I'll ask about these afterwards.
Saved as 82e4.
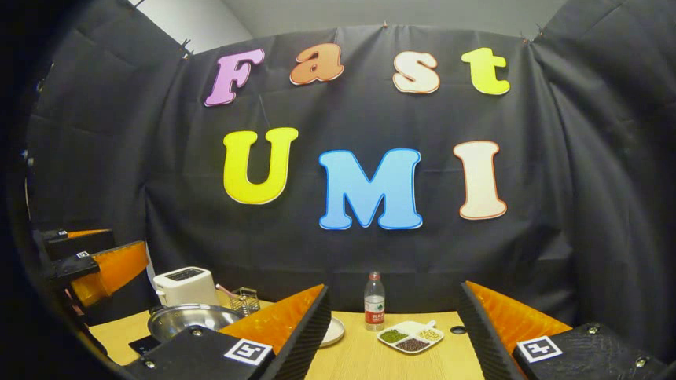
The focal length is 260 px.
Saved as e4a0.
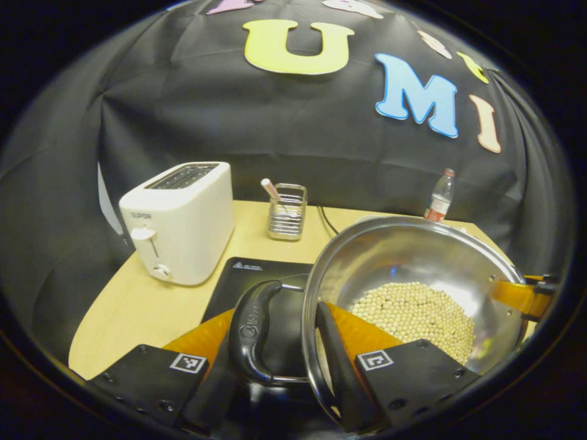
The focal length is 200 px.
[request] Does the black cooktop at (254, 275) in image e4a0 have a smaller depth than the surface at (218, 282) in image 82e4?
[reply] Yes
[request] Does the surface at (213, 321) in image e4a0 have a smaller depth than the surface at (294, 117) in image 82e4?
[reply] Yes
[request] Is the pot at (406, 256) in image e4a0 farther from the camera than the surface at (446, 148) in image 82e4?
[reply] No
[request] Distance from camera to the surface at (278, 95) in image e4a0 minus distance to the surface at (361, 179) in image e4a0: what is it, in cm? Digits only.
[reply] -15.1
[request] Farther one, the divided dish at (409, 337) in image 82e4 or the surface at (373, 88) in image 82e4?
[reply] surface at (373, 88) in image 82e4
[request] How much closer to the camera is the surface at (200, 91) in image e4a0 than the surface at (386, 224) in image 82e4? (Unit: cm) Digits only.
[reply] 41.4
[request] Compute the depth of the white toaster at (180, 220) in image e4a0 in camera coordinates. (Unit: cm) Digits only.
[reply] 23.4
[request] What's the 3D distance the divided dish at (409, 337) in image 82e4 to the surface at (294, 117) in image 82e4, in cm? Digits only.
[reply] 96.0
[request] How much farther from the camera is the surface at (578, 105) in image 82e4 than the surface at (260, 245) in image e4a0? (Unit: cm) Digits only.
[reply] 9.3
